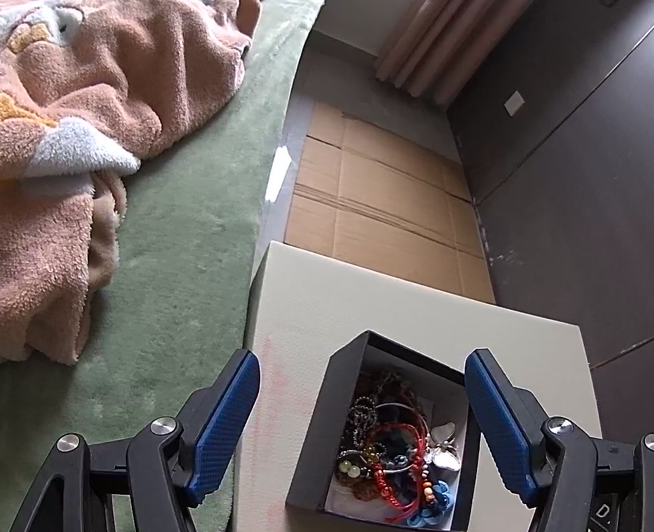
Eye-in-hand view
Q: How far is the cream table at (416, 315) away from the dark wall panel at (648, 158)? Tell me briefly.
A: roughly 80.8 centimeters
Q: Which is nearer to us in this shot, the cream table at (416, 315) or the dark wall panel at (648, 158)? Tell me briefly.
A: I'd say the cream table.
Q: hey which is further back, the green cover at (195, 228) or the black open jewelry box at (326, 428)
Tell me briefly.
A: The green cover is deeper.
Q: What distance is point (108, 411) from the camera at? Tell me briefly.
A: Somewhere near 17.5 centimeters.
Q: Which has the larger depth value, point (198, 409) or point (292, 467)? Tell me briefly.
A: It's point (292, 467).
